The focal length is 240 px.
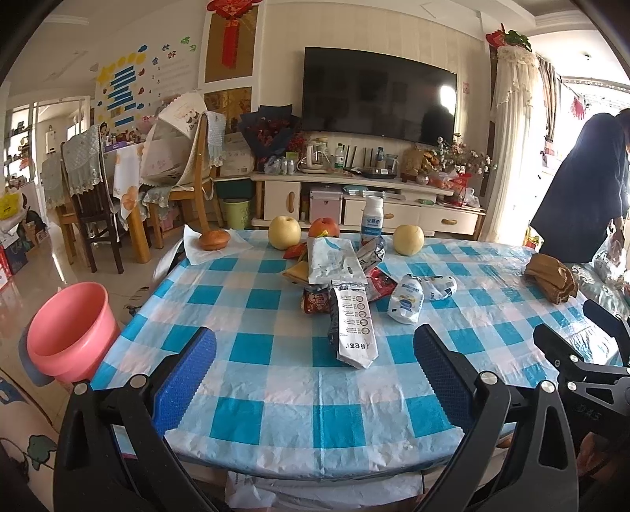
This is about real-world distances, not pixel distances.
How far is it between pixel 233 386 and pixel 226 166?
1662 millimetres

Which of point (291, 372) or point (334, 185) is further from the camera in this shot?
point (334, 185)

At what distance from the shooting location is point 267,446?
0.19 m

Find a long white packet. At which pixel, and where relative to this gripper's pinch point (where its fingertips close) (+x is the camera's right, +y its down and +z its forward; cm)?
(353, 329), offset (5.2, 5.8, 19.1)

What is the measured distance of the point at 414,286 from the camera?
40.0 centimetres

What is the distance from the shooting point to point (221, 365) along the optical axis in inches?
10.84

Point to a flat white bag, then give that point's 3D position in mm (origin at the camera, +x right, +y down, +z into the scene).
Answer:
(332,261), at (28, 0, 431)

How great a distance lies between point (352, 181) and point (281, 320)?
1354 millimetres

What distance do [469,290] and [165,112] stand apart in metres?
1.55

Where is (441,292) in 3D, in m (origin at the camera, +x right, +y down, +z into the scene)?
(0.239, 0.058, 0.418)

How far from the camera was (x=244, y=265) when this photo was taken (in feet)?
1.62

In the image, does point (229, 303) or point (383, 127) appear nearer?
point (229, 303)

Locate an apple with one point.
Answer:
(324,227)

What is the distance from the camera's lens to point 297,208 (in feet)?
5.25

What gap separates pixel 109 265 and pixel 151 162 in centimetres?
77.0

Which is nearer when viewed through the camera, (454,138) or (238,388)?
(238,388)

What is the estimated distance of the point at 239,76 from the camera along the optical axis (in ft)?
4.52

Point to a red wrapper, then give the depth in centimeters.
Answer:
[381, 282], 44.0 centimeters

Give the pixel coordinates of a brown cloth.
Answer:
[551, 278]

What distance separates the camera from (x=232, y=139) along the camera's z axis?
1.53 meters

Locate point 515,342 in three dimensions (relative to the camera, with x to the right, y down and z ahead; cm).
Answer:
(35.3, 14.3, 30.4)

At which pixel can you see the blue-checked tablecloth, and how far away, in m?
(276, 378), 0.268 m

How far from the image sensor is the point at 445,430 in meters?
0.20
